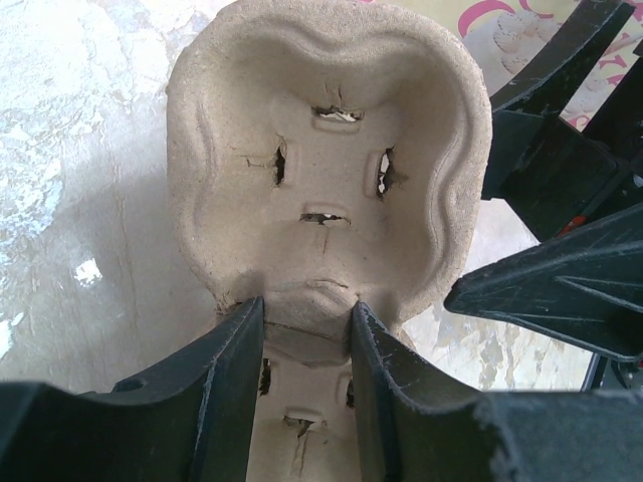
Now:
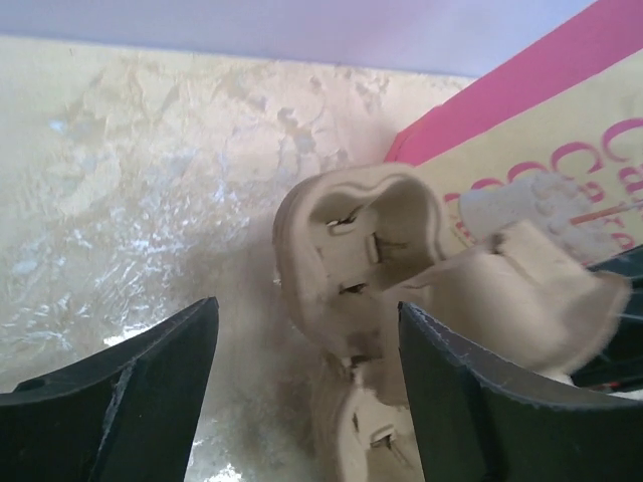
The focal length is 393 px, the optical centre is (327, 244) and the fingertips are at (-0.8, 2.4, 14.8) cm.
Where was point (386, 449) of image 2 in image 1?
[296, 433]
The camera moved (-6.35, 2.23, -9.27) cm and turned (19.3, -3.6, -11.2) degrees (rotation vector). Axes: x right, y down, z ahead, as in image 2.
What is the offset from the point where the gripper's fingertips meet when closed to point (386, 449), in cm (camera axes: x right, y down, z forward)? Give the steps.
Match in image 1: (296, 433)
Lens distortion: small
Corrected for the turn = (296, 433) rotated by (-19.3, 3.6, 11.2) degrees = (255, 622)
Shift in y = 622 - 449 = 173 px
Pixels from centre = 622 - 244 = 378 px
Depth = (focal length * move down - pixels from centre * move ahead) / shift = (393 * 2.23 - 378 * (-9.27)) / 173 = (876.39 - (-3504.06)) / 173 = 4380.45 / 173 = 25.3 cm
Right of the camera ~ 3.8 cm
Down from the camera ~ 13.4 cm
Offset = (right, down, depth) - fingertips = (3.8, 13.4, 25.3) - (-0.8, 2.4, 14.8) = (4.6, 11.0, 10.5) cm
Between the fingers? no
